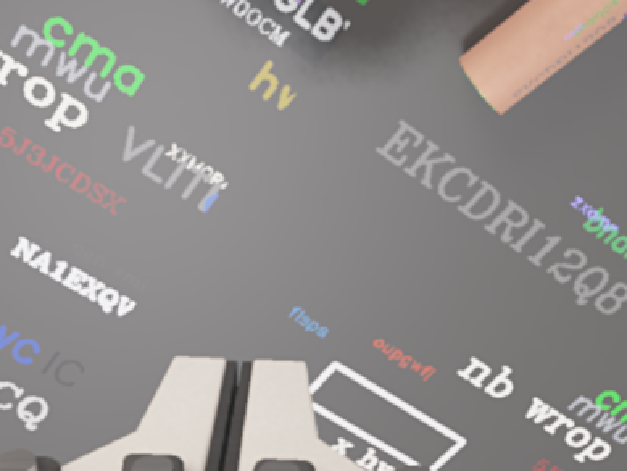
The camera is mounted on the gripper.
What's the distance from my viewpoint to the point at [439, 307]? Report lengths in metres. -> 0.216
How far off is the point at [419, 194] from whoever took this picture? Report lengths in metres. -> 0.201
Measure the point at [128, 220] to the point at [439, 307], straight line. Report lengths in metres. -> 0.079
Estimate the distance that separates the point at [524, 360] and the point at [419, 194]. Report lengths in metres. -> 0.056
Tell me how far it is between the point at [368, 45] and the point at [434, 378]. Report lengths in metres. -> 0.090
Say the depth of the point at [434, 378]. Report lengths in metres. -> 0.227
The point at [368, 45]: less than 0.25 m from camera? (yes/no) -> Yes.
